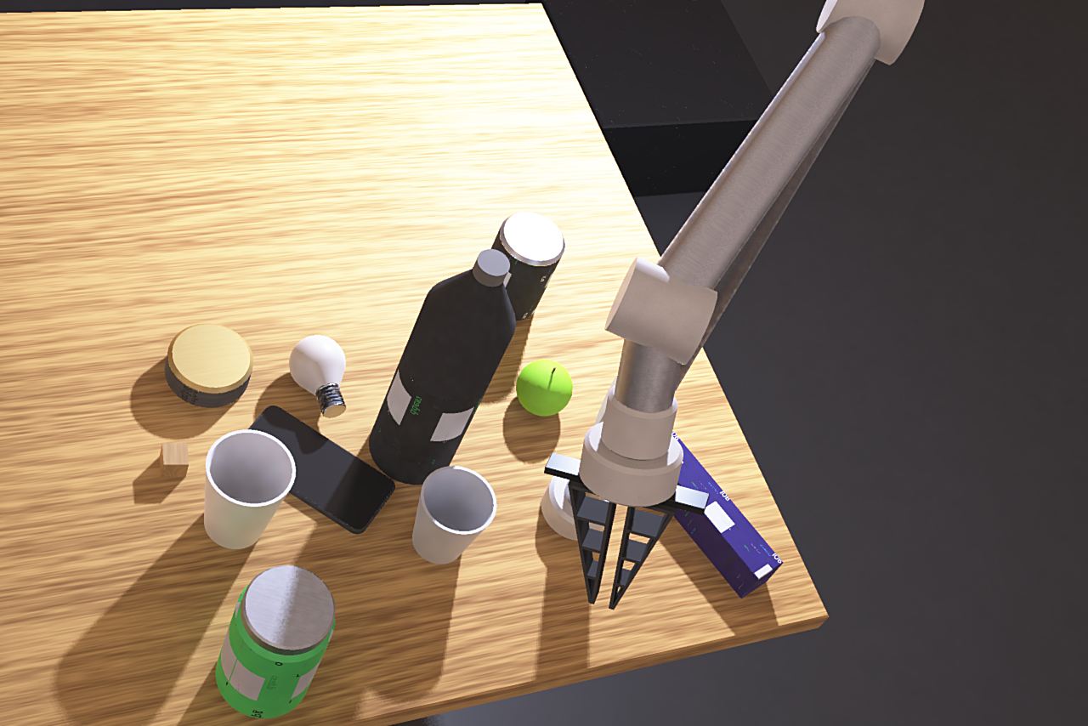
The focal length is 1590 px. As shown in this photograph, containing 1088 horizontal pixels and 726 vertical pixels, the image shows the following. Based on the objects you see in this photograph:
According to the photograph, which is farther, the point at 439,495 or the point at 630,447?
the point at 439,495

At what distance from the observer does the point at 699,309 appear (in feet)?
3.533

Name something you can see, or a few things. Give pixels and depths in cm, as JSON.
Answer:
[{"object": "can", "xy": [529, 258], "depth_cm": 168.7}]

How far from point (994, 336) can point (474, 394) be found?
2.127 m

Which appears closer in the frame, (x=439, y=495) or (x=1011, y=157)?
(x=439, y=495)

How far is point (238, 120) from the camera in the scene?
5.984ft

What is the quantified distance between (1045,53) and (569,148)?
2.460 meters

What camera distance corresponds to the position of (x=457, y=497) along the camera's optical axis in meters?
1.568

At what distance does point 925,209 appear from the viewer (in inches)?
139.02

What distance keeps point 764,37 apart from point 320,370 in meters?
2.369

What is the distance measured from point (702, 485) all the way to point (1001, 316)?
6.345 ft

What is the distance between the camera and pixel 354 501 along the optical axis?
156.9 cm

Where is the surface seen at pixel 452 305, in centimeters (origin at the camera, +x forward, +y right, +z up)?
(142.0, -8.2, 5.1)

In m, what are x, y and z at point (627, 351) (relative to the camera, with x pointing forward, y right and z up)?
(1.105, 0.058, 0.008)

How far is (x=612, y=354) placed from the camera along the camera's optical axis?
70.54 inches

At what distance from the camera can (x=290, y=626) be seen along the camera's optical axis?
4.336ft

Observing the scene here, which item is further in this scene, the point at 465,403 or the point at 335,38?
the point at 335,38

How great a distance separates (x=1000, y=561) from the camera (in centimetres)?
300.6
